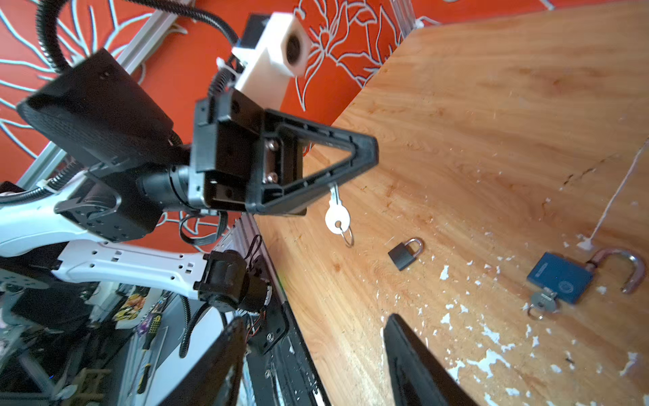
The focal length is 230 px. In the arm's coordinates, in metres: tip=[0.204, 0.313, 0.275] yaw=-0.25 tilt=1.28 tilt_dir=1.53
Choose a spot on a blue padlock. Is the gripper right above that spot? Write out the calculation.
Blue padlock: pixel (558, 277)
Going straight down, the gripper lands at: (452, 382)
Offset right in the picture ≈ 0.134 m
Offset up in the picture ≈ 0.071 m
Picture right, in the arm's axes = (cos(yaw), sin(yaw)) = (cos(-0.25), sin(-0.25)) = (0.969, -0.247)
Picture up, in the arm's axes = (-sin(yaw), cos(yaw)) = (0.247, 0.969)
Move = offset right * picture right + offset up * picture up = 0.134 * (0.969, -0.247) + 0.071 * (0.247, 0.969) = (0.147, 0.036) m
Target = tip + move = (0.204, 0.313) + (0.147, 0.036) = (0.351, 0.349) m
Length of the move = sqrt(0.147^2 + 0.036^2) = 0.151 m
Lined up (within 0.02 m)? 0.151 >= 0.02, so no
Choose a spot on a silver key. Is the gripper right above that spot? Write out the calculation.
Silver key: pixel (337, 216)
Going straight down, the gripper lands at: (452, 382)
Offset right in the picture ≈ 0.005 m (as if seen from straight overhead; perspective puts the point's pixel left of the landing spot)
Offset up in the picture ≈ 0.063 m
Picture right, in the arm's axes = (cos(yaw), sin(yaw)) = (cos(-0.25), sin(-0.25)) = (0.969, -0.247)
Picture up, in the arm's axes = (-sin(yaw), cos(yaw)) = (0.247, 0.969)
Move = offset right * picture right + offset up * picture up = 0.005 * (0.969, -0.247) + 0.063 * (0.247, 0.969) = (0.020, 0.060) m
Target = tip + move = (0.204, 0.313) + (0.020, 0.060) = (0.224, 0.373) m
Length of the move = sqrt(0.020^2 + 0.060^2) = 0.063 m
Lined up (within 0.02 m)? 0.063 >= 0.02, so no
